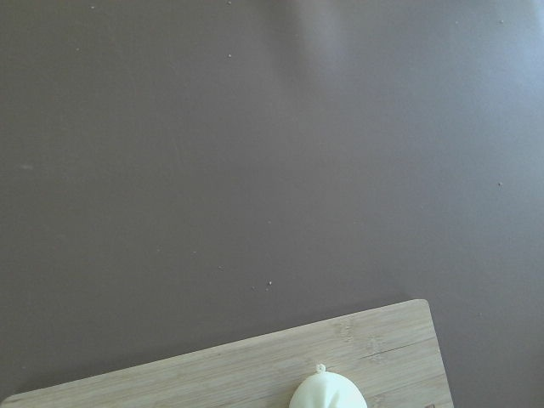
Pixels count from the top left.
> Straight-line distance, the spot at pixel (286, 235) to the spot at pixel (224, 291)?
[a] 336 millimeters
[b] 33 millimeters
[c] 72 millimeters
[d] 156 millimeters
[c] 72 millimeters
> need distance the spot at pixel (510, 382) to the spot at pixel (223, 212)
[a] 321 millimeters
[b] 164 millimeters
[a] 321 millimeters
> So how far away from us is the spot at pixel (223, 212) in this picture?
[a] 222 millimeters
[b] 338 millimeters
[b] 338 millimeters
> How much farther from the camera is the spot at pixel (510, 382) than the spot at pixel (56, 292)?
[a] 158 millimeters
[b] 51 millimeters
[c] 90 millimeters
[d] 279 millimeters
[c] 90 millimeters
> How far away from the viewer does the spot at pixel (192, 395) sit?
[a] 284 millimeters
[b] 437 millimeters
[a] 284 millimeters
